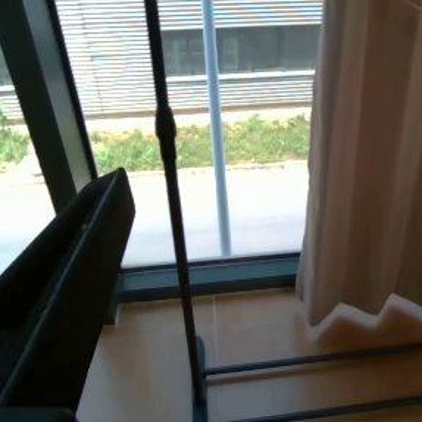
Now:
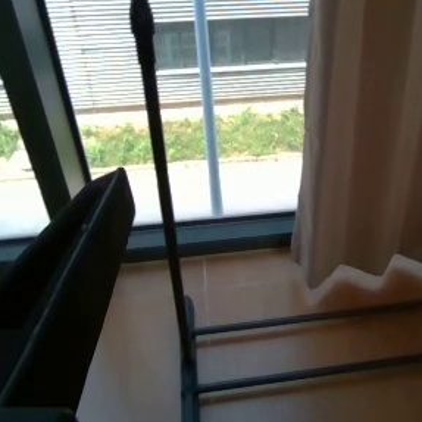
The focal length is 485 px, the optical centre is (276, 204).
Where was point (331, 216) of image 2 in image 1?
[334, 245]
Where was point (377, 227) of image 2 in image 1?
[376, 253]
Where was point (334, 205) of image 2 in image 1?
[337, 235]
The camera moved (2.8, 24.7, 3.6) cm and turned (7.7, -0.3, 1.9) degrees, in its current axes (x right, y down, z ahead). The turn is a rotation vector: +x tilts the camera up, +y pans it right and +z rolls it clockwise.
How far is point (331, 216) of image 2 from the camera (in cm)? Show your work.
Same point in image 1: (334, 245)
Lens distortion: small
Corrected for the turn = (334, 245) rotated by (-7.7, 0.3, -1.9) degrees = (340, 310)
Disparity in y = 310 - 216 = 94 px
Pixels from centre = 310 - 204 = 106 px
Depth = (focal length * move down - pixels from centre * move ahead) / disparity = (485 * 24.7 - 106 * 3.6) / 94 = (11979.5 - 381.6) / 94 = 11597.9 / 94 = 123.4 cm
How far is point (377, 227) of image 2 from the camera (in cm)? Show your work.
Same point in image 1: (376, 253)
Lens distortion: small
Corrected for the turn = (376, 253) rotated by (-7.7, 0.3, -1.9) degrees = (384, 317)
Disparity in y = 317 - 227 = 90 px
Pixels from centre = 317 - 204 = 113 px
Depth = (focal length * move down - pixels from centre * move ahead) / disparity = (485 * 24.7 - 113 * 3.6) / 90 = (11979.5 - 406.8) / 90 = 11572.7 / 90 = 128.6 cm
